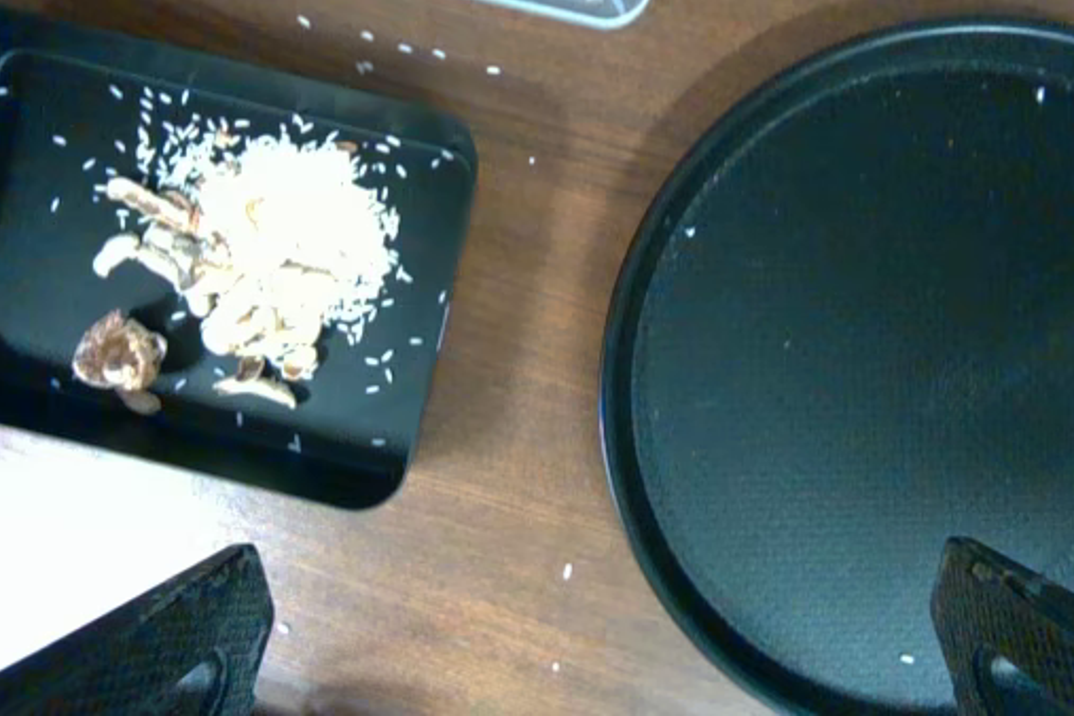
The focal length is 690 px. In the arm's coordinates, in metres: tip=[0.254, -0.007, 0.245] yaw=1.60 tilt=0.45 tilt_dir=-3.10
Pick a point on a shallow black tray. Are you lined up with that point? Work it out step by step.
Shallow black tray: at (20, 295)
Where the gripper would land: (607, 402)
Offset right in the image: about -0.303 m
Offset up in the image: about 0.051 m
Image right, in the arm's axes = (cos(yaw), sin(yaw)) = (cos(1.60), sin(1.60)) = (-0.029, 1.000)
Image up, in the arm's axes = (-sin(yaw), cos(yaw)) = (-1.000, -0.029)
Move = offset right * image right + offset up * image up = -0.303 * (-0.029, 1.000) + 0.051 * (-1.000, -0.029) = (-0.042, -0.304) m
New position = tip + move = (0.254, -0.007) + (-0.042, -0.304) = (0.212, -0.311) m
Length of the move = sqrt((-0.042)^2 + (-0.304)^2) = 0.307 m
Lined up (within 0.02 m)? 0.307 >= 0.02, so no
